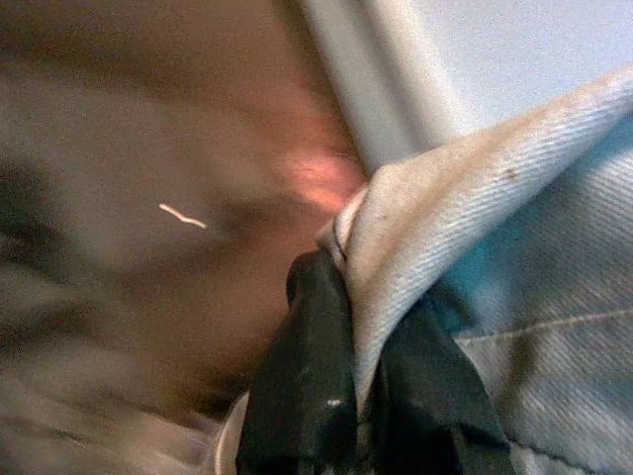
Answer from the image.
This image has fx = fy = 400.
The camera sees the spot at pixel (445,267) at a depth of 6.5 centimeters.
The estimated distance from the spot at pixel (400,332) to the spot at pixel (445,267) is 1.3 centimeters.
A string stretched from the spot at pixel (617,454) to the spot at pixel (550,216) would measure 3.8 centimeters.
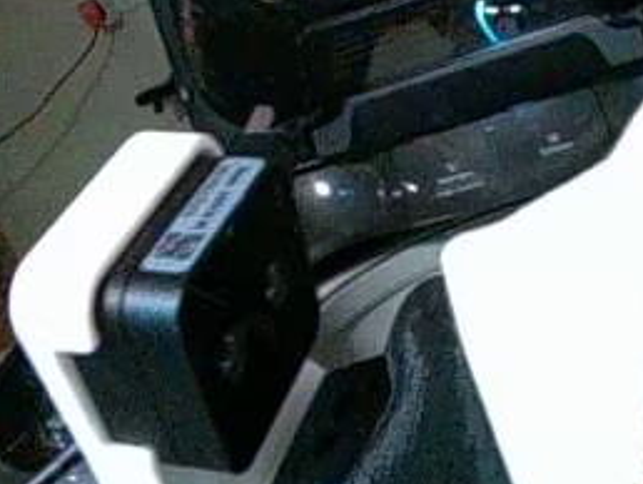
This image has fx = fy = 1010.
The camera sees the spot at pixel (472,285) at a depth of 7.0 centimeters.
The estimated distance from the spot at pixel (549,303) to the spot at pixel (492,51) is 71.8 centimeters.
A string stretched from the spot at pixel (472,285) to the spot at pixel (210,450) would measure 9.7 centimeters.
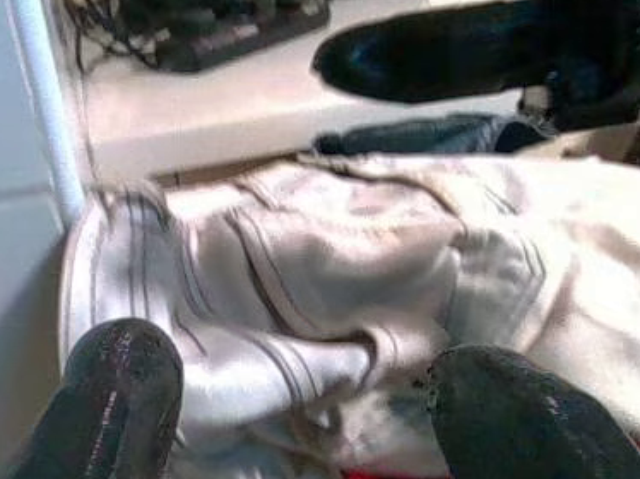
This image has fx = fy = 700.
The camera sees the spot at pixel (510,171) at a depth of 49.7 centimeters.
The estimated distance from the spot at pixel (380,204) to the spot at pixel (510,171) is 10.0 centimeters.
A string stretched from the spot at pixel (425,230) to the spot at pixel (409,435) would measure 10.5 centimeters.
